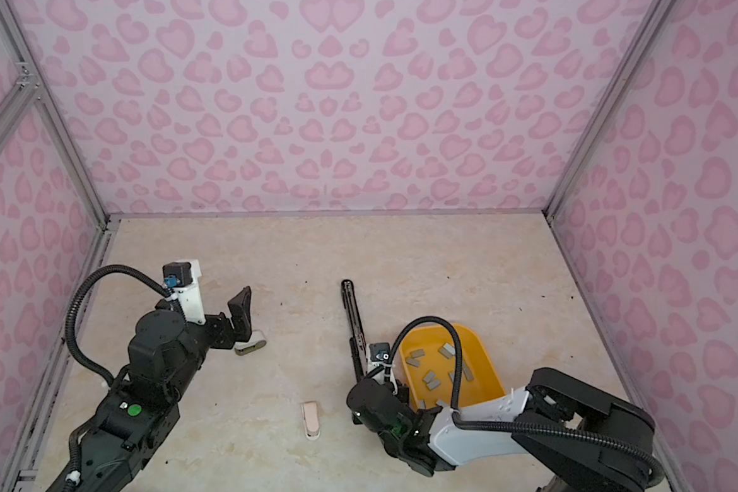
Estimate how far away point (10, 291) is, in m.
0.914
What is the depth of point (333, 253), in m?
1.156
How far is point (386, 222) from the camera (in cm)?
122.7
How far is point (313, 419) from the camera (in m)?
0.854
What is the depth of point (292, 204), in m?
1.250
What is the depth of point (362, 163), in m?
1.152
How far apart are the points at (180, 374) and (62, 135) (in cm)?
72.1
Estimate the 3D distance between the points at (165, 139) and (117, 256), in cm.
31.6
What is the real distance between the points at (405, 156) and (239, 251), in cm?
46.7
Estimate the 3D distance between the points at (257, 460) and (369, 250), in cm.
55.2
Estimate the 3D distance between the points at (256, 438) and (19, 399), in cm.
48.2
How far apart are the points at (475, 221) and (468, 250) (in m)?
0.100
